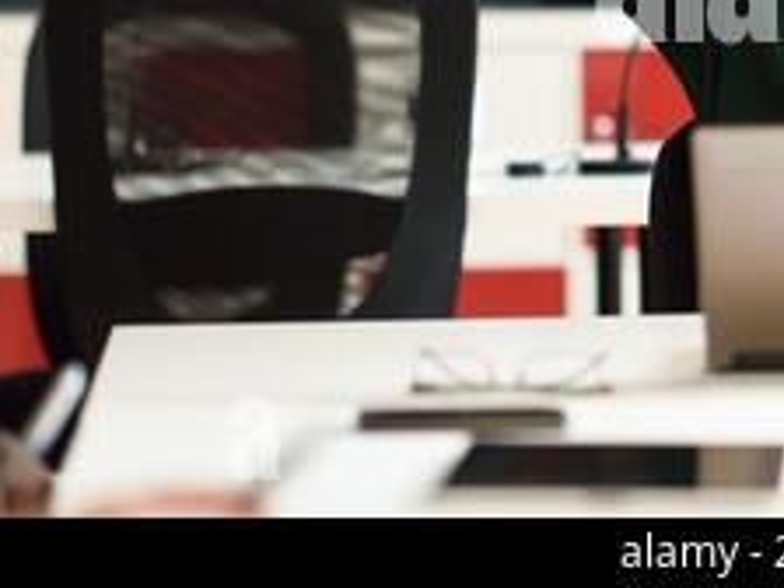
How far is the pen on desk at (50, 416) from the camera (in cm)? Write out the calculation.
Endpoints: (82, 364), (29, 454)
Real span ≈ 6.5 cm
Apparent span = √((82 − 29)² + (454 − 364)²) = 104 px
Focal length ≈ 2860 px
Distance from the camera = focal length × real span / apparent span = 2860 × 6.5 / 104 = 178.8 cm
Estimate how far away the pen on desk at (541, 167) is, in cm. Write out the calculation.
Endpoints: (505, 169), (578, 167)
Real span ≈ 10.1 cm
Apparent span = √((578 − 505)² + (169 − 167)²) = 73 px
Distance from the camera = focal length × real span / apparent span = 2860 × 10.1 / 73 = 395.7 cm
